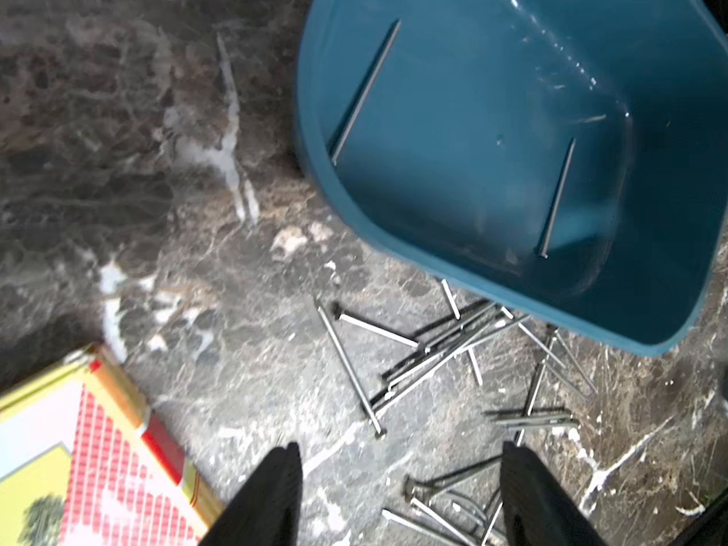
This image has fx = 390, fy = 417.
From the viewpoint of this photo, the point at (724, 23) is 24.9 cm away.
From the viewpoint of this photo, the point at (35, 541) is 14.6 cm away.
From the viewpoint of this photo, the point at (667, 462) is 33.0 cm away.
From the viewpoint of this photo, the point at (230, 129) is 16.3 cm away.
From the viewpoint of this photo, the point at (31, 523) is 14.4 cm away.
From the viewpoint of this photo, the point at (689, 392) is 33.0 cm away.
